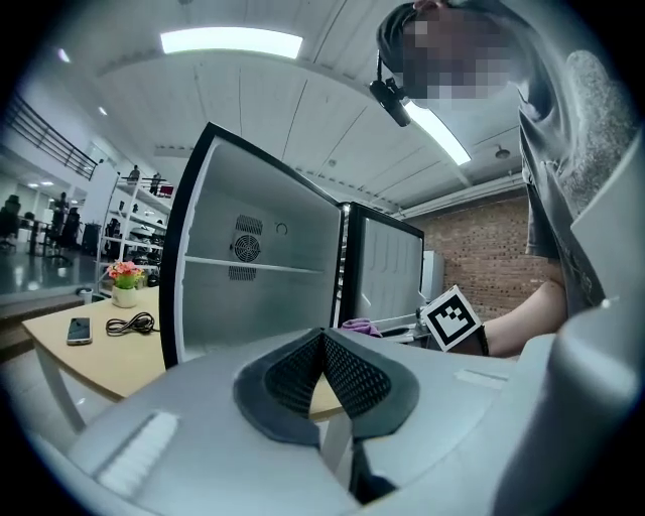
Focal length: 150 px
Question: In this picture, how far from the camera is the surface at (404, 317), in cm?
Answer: Approximately 48.4 cm.

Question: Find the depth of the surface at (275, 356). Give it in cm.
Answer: Its depth is about 6.9 cm.

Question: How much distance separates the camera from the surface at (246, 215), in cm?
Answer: Close to 43.6 cm.

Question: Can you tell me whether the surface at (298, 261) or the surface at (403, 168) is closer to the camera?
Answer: The surface at (298, 261), by the look of it.

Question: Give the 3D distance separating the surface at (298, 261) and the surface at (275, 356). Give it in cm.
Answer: Roughly 47.4 cm.

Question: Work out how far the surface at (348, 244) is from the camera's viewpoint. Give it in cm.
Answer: The camera is 43.5 cm from the surface at (348, 244).

